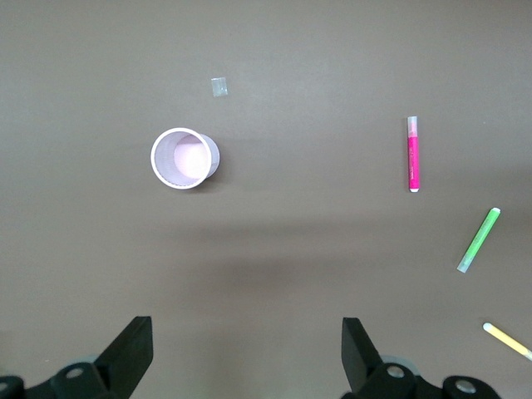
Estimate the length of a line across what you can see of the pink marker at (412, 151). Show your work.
Actual size ≈ 13.1 cm
Edge pixels: (412, 116), (414, 191)
Apparent size = √((414 − 412)² + (191 − 116)²) = 75 px
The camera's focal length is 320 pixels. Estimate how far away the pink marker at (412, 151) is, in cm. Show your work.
Distance = focal length × actual size / apparent size = 320 × 13.1 / 75 = 55.9 cm
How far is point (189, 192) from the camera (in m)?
0.583
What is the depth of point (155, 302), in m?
0.617
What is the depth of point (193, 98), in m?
0.555
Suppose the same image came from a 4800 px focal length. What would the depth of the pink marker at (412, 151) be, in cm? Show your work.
Distance = focal length × actual size / apparent size = 4800 × 13.1 / 75 = 838.4 cm
